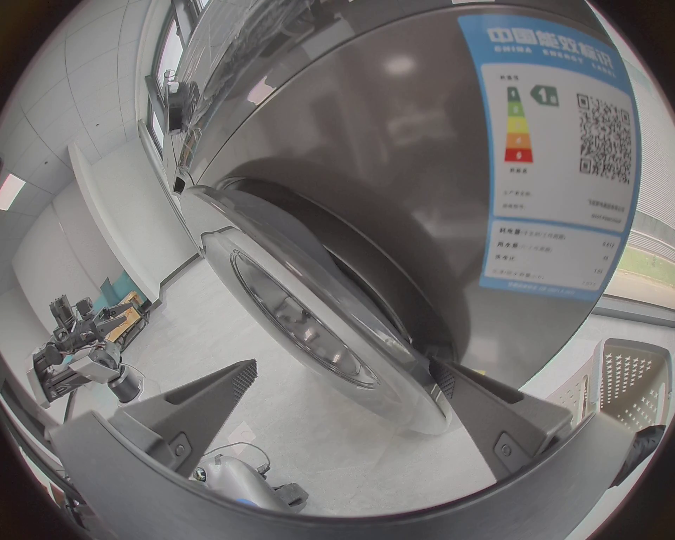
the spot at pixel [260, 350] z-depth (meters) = 0.858
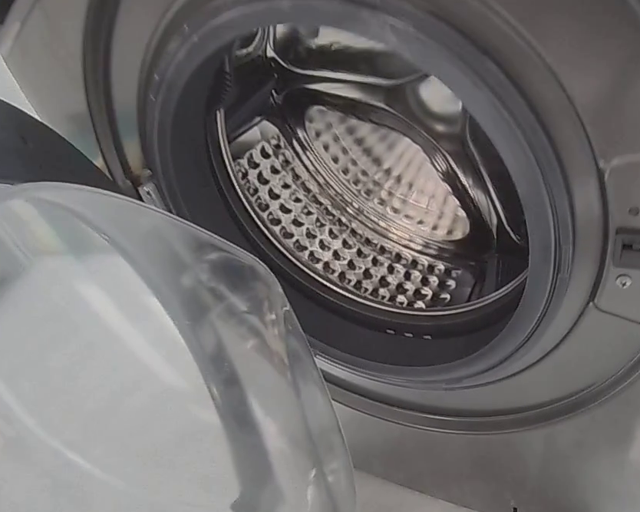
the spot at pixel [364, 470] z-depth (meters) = 0.560
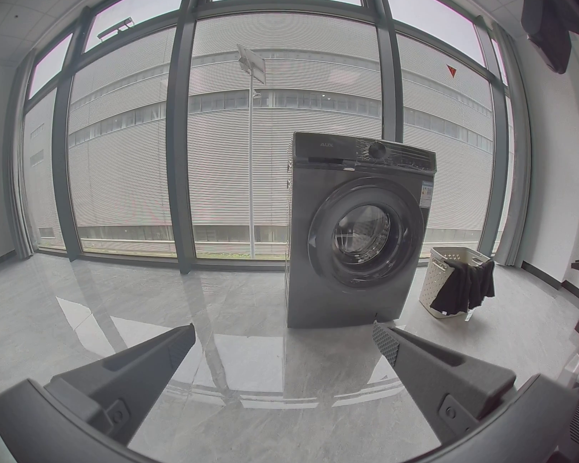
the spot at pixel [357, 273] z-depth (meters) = 0.733
